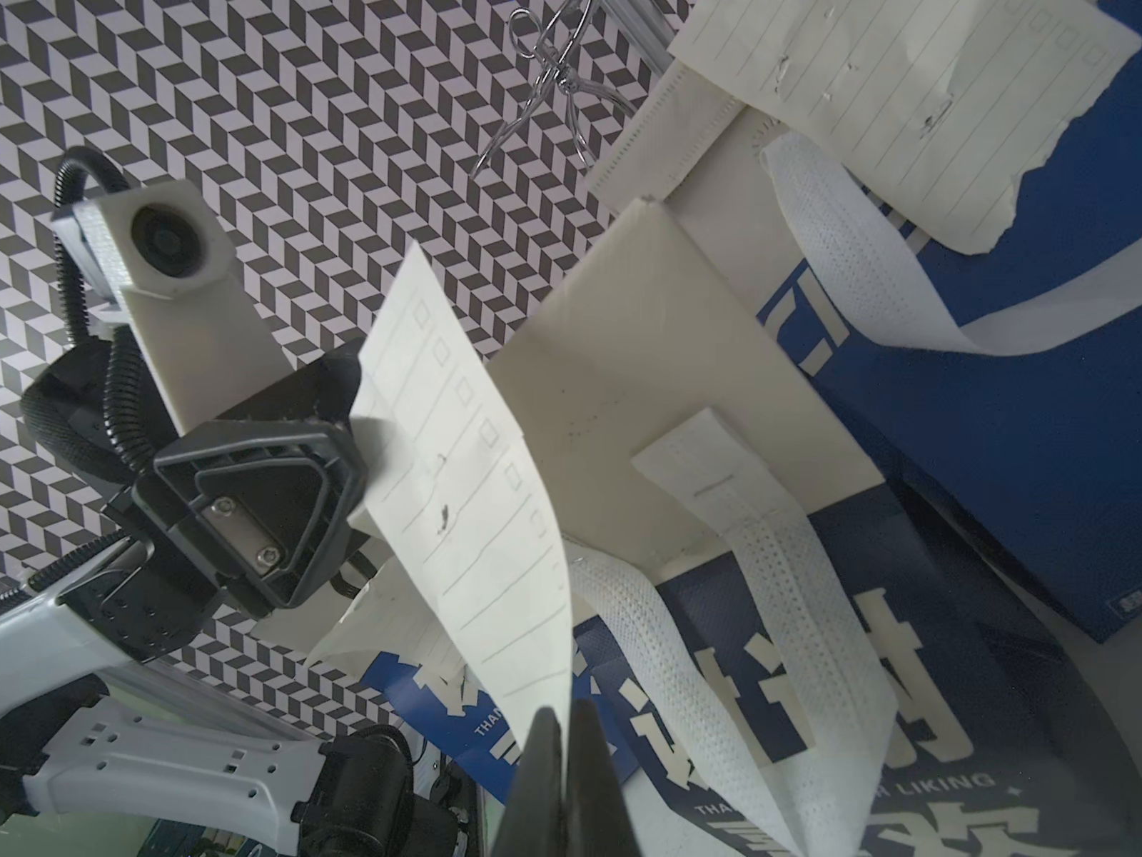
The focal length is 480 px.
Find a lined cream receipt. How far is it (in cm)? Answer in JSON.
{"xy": [457, 504], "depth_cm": 11.2}
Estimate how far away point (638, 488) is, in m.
0.13
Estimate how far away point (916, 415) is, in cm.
16.4
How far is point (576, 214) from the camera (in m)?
0.61
